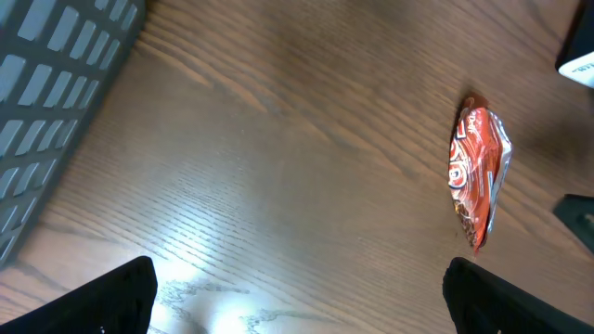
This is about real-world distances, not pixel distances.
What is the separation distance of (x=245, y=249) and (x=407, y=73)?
0.845 feet

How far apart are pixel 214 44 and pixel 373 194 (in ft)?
0.75

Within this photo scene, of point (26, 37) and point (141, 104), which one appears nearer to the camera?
point (26, 37)

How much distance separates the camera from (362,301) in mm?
343

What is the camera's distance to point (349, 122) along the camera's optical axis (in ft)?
1.06

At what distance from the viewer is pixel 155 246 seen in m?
0.31

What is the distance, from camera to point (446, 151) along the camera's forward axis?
340 mm

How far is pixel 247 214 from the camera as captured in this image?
0.32 m

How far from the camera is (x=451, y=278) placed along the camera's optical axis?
0.09m

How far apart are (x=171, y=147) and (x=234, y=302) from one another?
0.584 feet

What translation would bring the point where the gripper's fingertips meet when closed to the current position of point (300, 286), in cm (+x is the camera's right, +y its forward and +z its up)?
(0.2, 23.7, -9.8)

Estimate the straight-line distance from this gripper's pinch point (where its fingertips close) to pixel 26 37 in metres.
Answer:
0.18

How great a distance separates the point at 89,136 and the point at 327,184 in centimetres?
24.3

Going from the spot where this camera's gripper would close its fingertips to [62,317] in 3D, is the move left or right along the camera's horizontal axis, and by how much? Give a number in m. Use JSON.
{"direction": "left", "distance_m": 0.046}

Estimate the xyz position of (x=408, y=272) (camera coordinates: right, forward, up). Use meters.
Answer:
(0.126, 0.347, -0.121)

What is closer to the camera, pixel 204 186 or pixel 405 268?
pixel 204 186

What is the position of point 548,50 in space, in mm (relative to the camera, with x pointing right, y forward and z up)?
(288, 344, 135)

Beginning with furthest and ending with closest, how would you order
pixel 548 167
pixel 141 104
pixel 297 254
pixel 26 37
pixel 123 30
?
1. pixel 548 167
2. pixel 297 254
3. pixel 141 104
4. pixel 123 30
5. pixel 26 37

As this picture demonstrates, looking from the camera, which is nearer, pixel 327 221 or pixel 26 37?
pixel 26 37

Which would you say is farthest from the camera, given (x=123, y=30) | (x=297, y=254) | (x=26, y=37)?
(x=297, y=254)

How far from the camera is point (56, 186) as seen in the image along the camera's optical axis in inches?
11.49

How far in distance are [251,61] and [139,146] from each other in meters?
0.14

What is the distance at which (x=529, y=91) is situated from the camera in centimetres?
34.6

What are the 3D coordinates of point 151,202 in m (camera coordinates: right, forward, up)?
(-0.150, 0.306, -0.036)

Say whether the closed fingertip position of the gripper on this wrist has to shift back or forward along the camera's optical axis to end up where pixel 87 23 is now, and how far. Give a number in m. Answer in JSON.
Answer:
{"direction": "forward", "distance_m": 0.099}

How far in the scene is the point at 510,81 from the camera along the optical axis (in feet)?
1.12

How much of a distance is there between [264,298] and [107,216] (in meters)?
0.18
